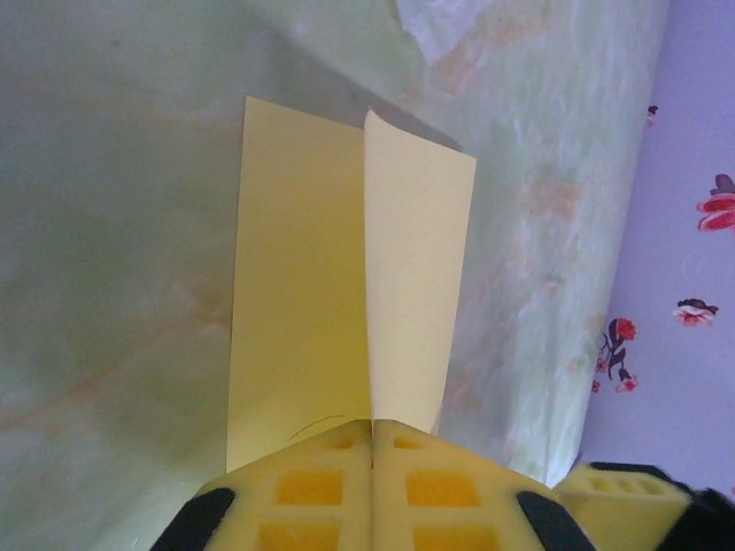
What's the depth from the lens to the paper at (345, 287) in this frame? Its depth is about 12.2 cm.
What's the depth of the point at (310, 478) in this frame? Its depth is about 7.2 cm.
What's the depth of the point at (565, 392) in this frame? Its depth is about 44.0 cm.
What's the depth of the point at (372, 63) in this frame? Its depth is about 11.4 cm.
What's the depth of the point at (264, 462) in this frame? Its depth is about 7.3 cm.
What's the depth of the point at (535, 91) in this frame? Its depth is about 21.4 cm.
